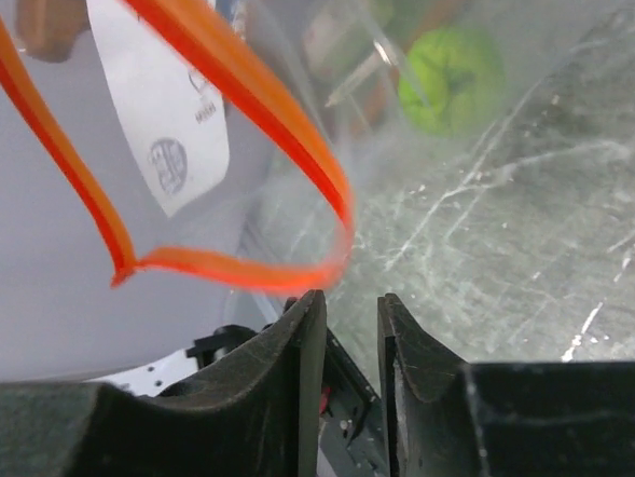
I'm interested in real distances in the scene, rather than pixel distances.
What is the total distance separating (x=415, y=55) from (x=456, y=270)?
0.21 meters

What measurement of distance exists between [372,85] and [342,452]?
1.308ft

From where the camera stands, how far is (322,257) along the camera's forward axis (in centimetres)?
58.0

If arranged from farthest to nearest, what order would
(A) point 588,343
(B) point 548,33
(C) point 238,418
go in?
(B) point 548,33
(A) point 588,343
(C) point 238,418

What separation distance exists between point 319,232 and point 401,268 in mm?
160

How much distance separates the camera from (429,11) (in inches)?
16.36

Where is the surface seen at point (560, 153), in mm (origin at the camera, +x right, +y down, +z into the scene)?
(171, -60, 313)

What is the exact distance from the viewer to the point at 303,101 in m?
0.55

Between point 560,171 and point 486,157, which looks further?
point 486,157

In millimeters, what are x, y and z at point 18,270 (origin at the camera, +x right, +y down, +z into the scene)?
(-386, 42, 649)

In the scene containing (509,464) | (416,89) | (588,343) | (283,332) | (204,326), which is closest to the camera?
(509,464)

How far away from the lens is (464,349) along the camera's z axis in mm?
383

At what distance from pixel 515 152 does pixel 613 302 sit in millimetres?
132

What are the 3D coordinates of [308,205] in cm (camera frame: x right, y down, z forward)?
(-1.0, -4.2, 61.1)

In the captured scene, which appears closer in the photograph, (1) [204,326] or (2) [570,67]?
(2) [570,67]

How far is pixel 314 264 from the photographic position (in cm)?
59.8

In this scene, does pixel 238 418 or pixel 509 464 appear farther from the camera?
pixel 238 418

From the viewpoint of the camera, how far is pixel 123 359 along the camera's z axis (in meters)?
0.79

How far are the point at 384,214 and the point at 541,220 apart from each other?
18.1cm

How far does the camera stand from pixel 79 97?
1.887 feet

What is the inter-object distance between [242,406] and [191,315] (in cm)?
78.5

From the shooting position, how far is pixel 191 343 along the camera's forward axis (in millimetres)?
844

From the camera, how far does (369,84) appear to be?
1.562ft
